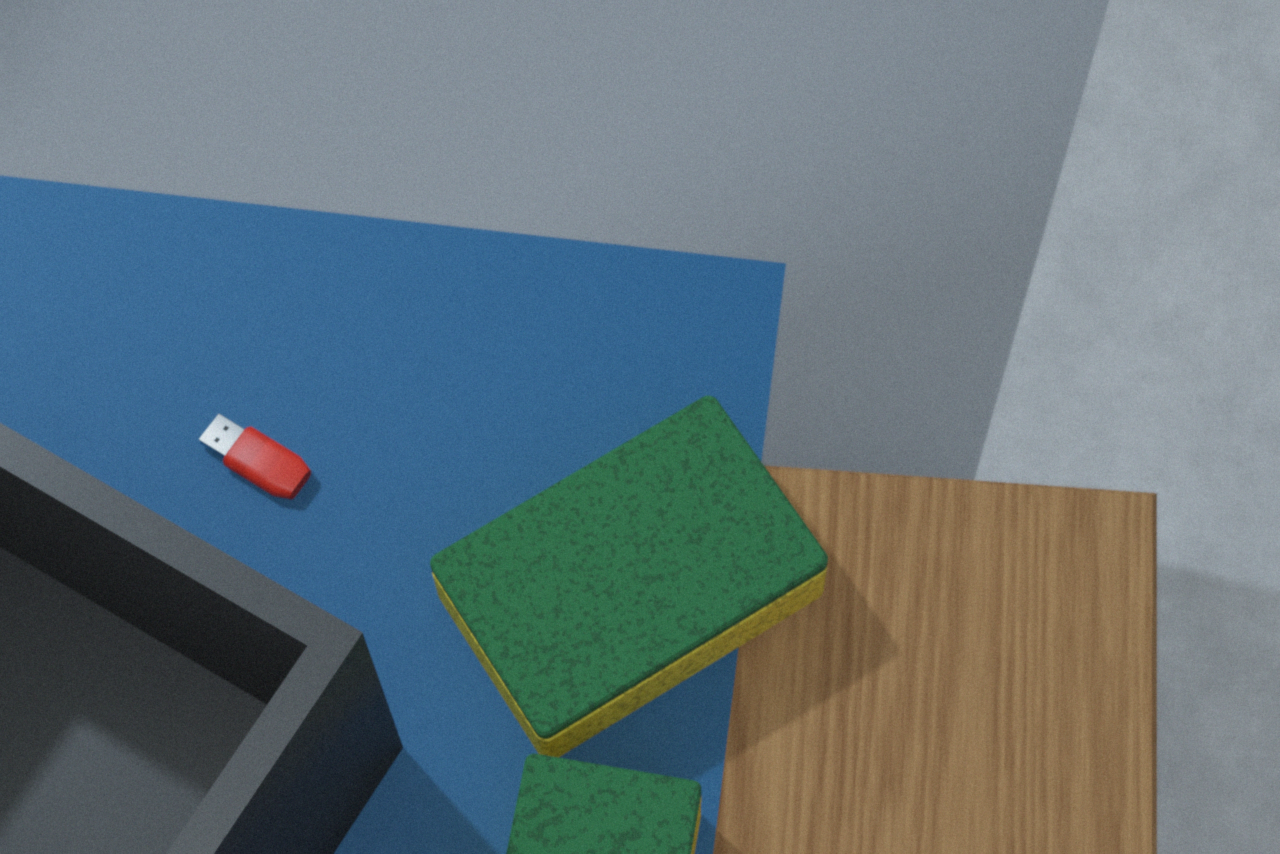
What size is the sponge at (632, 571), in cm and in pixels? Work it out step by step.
Real span ≈ 11.6 cm
Edges: (482, 664), (776, 484)
Apparent span = √((776 − 482)² + (664 − 484)²) = 345 px
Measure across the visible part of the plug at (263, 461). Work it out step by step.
Real span ≈ 4.1 cm
Edges: (208, 427), (302, 486)
Apparent span = √((302 − 208)² + (486 − 427)²) = 111 px
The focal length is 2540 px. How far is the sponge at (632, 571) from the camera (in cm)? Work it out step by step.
Depth = focal length × real span / apparent span = 2540 × 11.6 / 345 = 85.4 cm
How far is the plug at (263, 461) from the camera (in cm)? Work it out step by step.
Depth = focal length × real span / apparent span = 2540 × 4.1 / 111 = 93.8 cm
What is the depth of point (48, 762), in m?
0.85
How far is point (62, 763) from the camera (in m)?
0.85
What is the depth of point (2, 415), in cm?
90.7
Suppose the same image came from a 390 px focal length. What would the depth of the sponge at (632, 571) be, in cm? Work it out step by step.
Depth = focal length × real span / apparent span = 390 × 11.6 / 345 = 13.1 cm
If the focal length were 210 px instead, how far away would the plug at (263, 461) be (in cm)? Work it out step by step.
Depth = focal length × real span / apparent span = 210 × 4.1 / 111 = 7.8 cm
